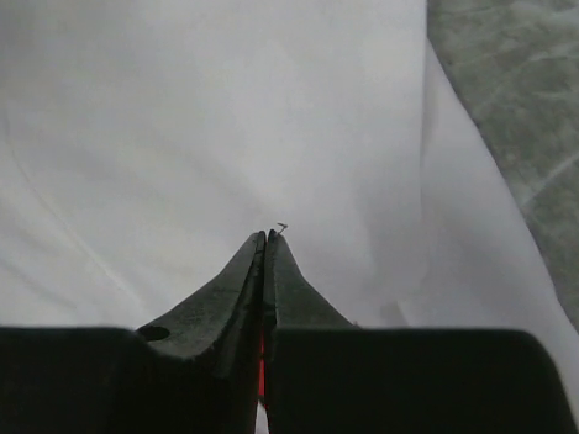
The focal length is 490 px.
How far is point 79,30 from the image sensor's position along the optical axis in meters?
0.213

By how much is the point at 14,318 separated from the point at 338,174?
0.197 metres

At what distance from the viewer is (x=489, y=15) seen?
195mm

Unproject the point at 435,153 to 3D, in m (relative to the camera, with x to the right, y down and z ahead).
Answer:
(0.063, -0.028, 0.210)

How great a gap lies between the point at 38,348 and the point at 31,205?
23.8cm

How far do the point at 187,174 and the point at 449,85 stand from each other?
12.3cm

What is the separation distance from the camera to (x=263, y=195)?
22.6cm

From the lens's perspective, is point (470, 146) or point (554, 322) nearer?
point (470, 146)

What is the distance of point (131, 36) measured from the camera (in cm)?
21.1

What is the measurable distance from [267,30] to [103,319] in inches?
6.53

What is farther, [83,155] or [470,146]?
[83,155]

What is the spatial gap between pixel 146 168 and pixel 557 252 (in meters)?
0.195

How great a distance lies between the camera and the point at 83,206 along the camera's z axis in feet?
0.769

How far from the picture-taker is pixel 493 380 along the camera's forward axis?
3.2cm

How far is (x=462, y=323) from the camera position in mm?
238

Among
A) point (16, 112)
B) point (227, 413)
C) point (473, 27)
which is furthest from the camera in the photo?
point (16, 112)

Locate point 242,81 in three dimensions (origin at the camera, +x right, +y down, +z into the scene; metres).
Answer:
(-0.021, -0.060, 0.210)

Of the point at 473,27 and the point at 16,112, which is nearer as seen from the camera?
the point at 473,27

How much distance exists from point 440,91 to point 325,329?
0.617 ft

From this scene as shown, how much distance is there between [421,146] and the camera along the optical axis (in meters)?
0.210

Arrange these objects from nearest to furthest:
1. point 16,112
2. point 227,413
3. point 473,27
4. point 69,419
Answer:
point 69,419, point 227,413, point 473,27, point 16,112

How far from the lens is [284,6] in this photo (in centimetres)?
19.7

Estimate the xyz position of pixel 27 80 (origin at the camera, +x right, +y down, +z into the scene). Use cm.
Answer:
(-12.4, -6.5, 22.4)
